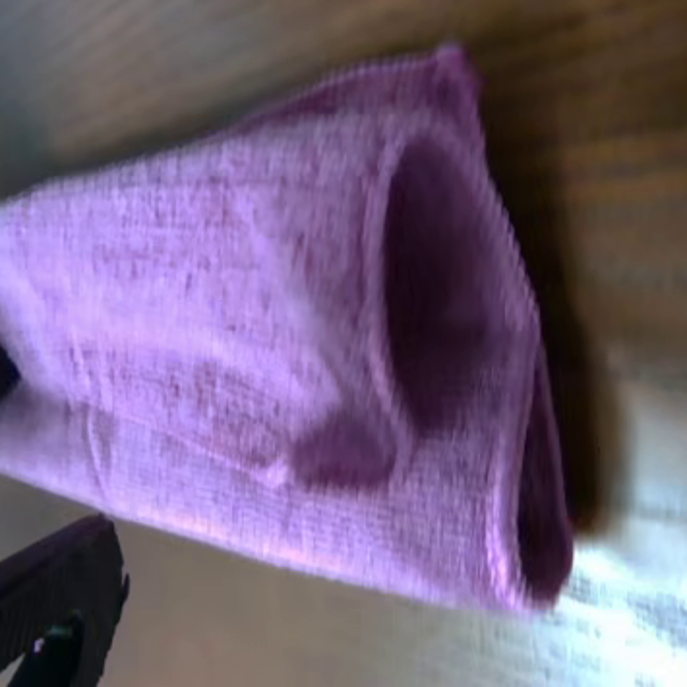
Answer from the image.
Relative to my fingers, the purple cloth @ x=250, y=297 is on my left.
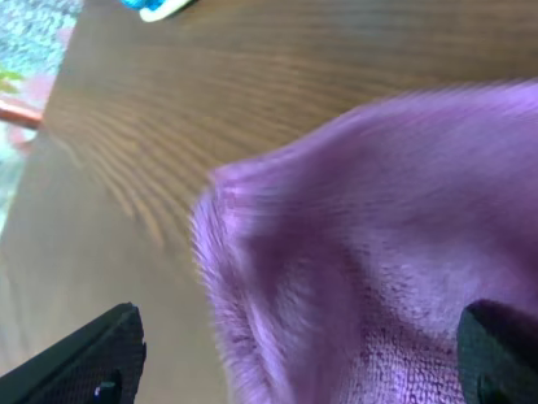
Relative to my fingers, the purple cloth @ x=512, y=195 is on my right.
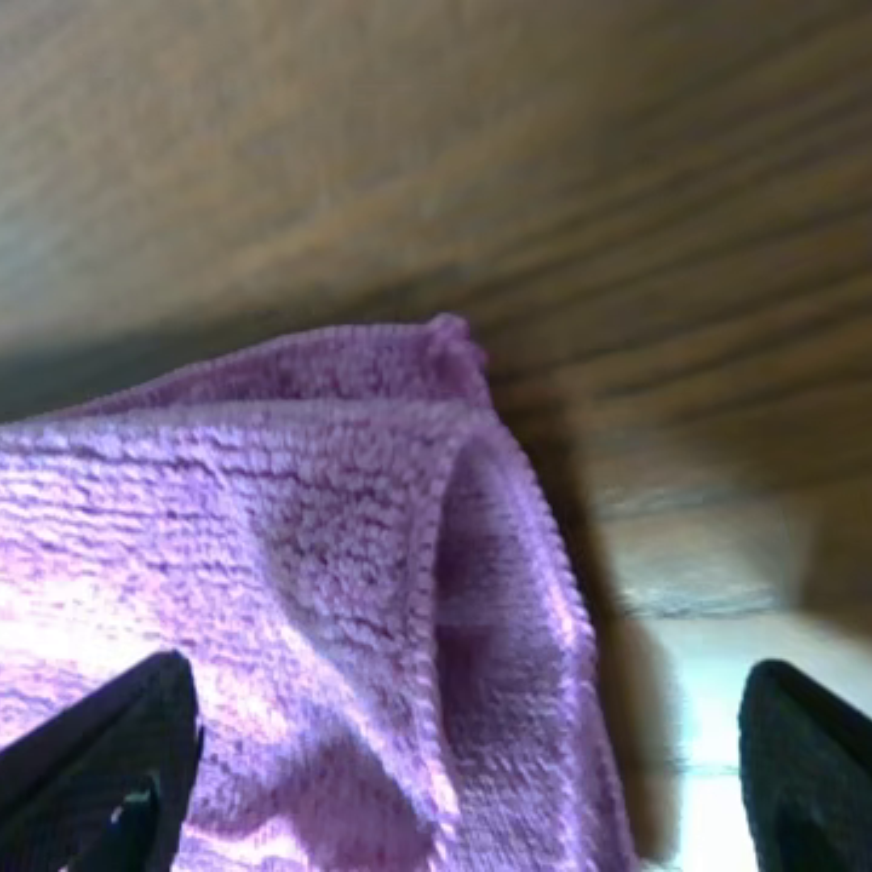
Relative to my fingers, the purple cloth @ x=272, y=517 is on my left.
